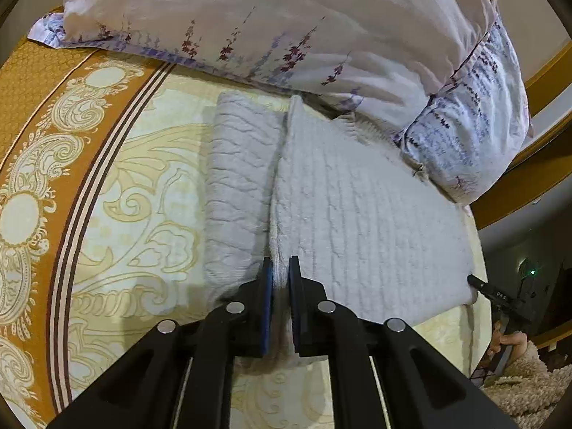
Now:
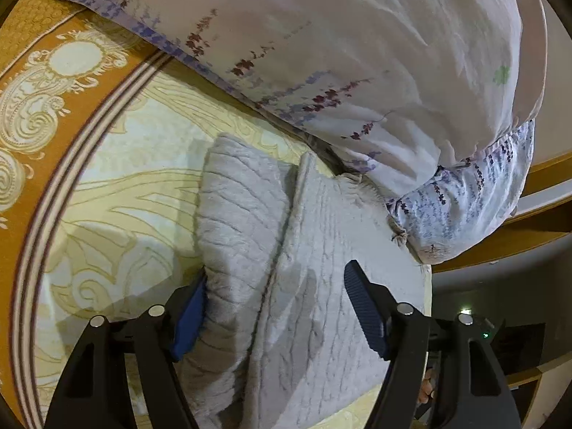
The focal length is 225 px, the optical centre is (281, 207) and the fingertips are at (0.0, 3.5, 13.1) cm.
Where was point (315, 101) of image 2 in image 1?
[286, 60]
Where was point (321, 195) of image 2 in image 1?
[315, 126]
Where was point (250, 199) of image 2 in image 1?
[246, 125]
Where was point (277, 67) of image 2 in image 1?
[249, 44]
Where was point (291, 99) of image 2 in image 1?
[269, 64]
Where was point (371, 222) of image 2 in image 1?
[382, 158]
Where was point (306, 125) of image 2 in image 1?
[289, 83]
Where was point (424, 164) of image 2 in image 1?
[404, 87]
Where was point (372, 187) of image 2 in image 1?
[369, 123]
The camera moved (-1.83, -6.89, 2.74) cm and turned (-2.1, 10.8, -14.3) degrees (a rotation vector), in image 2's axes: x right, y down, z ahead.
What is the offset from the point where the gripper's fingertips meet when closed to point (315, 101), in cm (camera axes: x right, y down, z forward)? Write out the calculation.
Same point in image 1: (286, 60)
Lens distortion: too large to triangulate
Depth by eye ≈ 15.2 cm
Right of the camera ≈ 2.5 cm
Down from the camera ≈ -7.8 cm
Offset = (right, down, depth) − fingertips = (2.5, -7.8, 15.2) − (0.0, 3.5, 13.1) = (2.5, -11.3, 2.1) cm
Between the fingers? no
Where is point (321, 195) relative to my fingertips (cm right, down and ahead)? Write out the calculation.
Same point in image 1: (315, 126)
Lens distortion: small
With the camera's turn undone = (315, 126) rotated by (2.1, -10.8, 14.3) degrees = (293, 124)
Disparity in y = 124 − 195 = -71 px
Pixels from centre = 124 − 207 = -83 px
Depth = (focal length × move down − pixels from centre × move ahead) / disparity = (225 × (-6.89) − (-83) × 2.74) / (-71) = (-1550.25 − (-227.42)) / (-71) = -1322.83 / (-71) = 18.6 cm
Right of the camera = (x − centre x) × depth / focal length = (321 − 281) × 18.6 / 225 = 3.3 cm
Down from the camera = (y − centre y) × depth / focal length = (195 − 207) × 18.6 / 225 = -1.0 cm
Offset = (right, down, depth) − fingertips = (3.3, -1.0, 18.6) − (0.0, 3.5, 13.1) = (3.3, -4.5, 5.5) cm
Between the fingers? no
